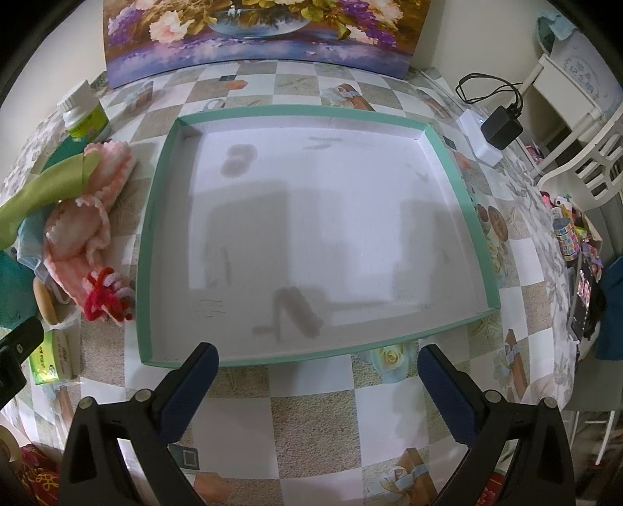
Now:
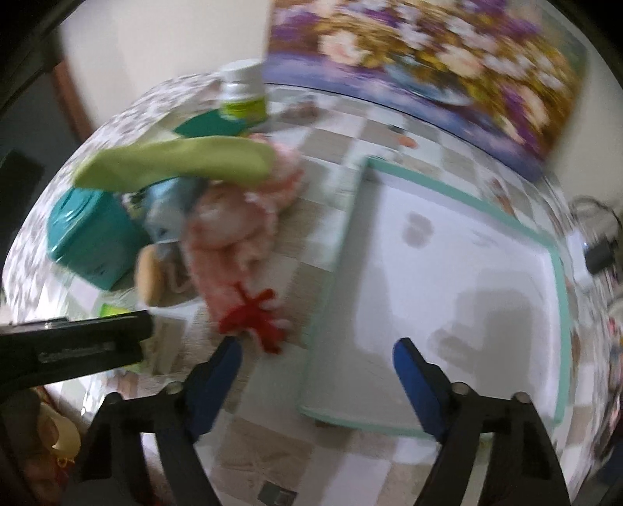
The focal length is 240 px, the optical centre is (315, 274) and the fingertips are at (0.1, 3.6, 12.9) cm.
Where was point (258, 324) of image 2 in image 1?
[105, 300]
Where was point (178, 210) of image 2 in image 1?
[34, 240]
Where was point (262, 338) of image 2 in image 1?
[110, 310]
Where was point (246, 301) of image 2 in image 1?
[94, 285]
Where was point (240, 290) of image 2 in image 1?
[90, 279]
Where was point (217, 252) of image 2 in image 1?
[76, 256]
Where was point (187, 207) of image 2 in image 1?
[41, 234]
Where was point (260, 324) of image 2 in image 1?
[106, 299]
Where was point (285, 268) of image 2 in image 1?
[129, 245]
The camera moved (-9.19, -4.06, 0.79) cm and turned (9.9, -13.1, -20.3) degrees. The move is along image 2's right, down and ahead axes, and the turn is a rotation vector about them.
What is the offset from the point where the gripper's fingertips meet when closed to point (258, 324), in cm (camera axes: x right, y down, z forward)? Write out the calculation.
Same point in image 1: (105, 300)
Lens distortion: too large to triangulate
Depth by eye ~ 16.8 cm
Right of the camera ~ -4.1 cm
Down from the camera ~ 3.7 cm
Offset = (right, down, depth) - fingertips = (-4.1, 3.7, 16.8) - (0.1, 3.6, 12.9) = (-4.2, 0.1, 3.9) cm
Would the fingertips close on that exact spot? no
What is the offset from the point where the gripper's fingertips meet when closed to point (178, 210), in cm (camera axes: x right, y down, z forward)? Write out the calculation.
Same point in image 1: (34, 240)
Lens distortion: too large to triangulate
Depth by eye ~ 13.3 cm
Right of the camera ~ -8.9 cm
Down from the camera ~ -4.1 cm
Offset = (right, down, depth) - fingertips = (-8.9, -4.1, 13.3) - (0.1, 3.6, 12.9) = (-9.0, -7.7, 0.4) cm
Would the fingertips close on that exact spot? no
